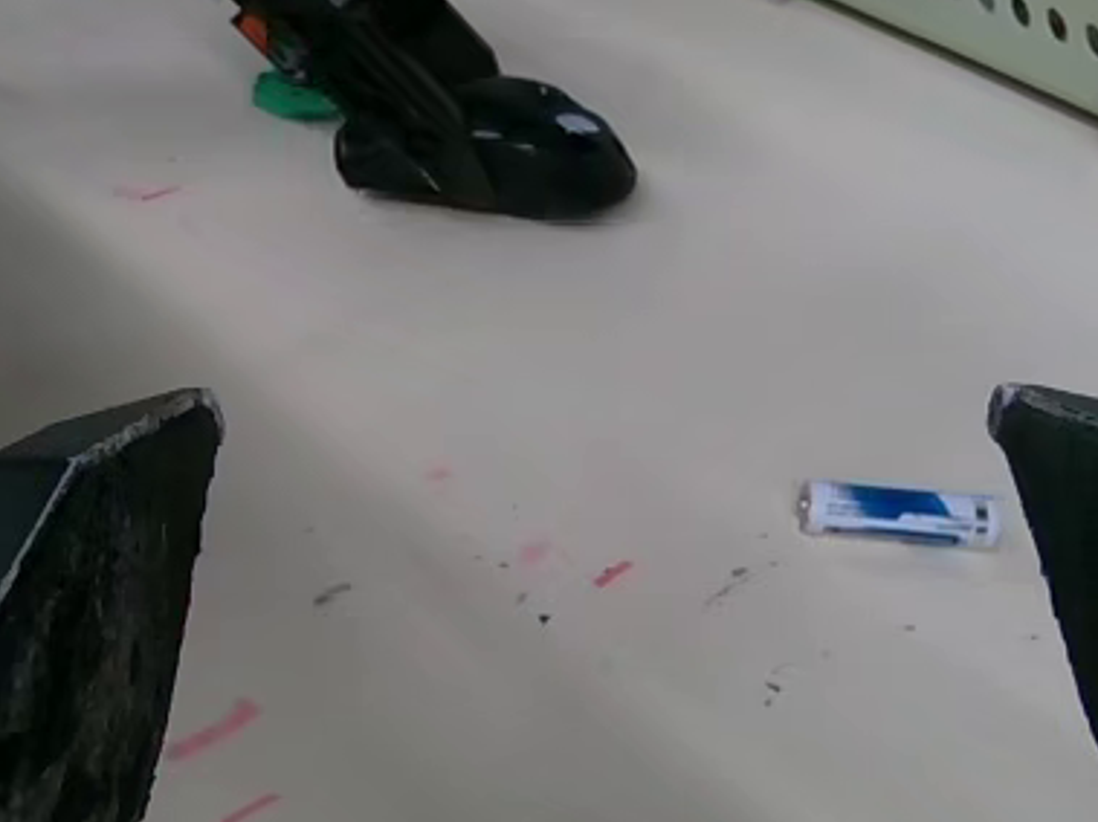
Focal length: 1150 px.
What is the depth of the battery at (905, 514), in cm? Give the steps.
Actual size: about 5.0 cm
Edges: (797, 505), (999, 523)
Size in the image = sqrt((999 - 797)^2 + (523 - 505)^2) = 203 px
Distance from the camera = focal length * actual size / size in the image = 1150 * 5.0 / 203 = 28.3 cm
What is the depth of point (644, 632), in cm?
25.5
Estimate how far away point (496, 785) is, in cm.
22.3
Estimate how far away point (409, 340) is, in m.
0.337
